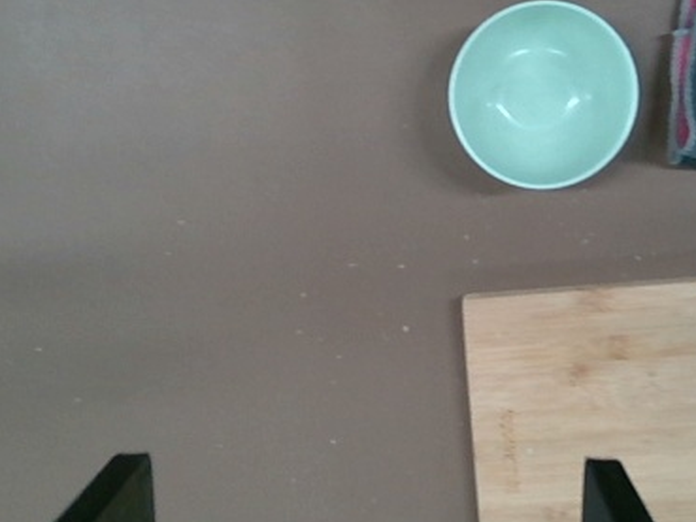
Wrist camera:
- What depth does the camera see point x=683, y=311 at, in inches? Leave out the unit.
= 19.8
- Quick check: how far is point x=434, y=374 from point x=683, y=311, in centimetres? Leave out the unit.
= 18.8
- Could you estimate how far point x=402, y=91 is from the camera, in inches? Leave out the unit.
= 20.2
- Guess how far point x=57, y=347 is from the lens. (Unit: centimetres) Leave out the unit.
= 60.0
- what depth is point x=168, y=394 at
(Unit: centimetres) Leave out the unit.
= 59.4
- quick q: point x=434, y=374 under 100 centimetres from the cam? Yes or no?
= yes
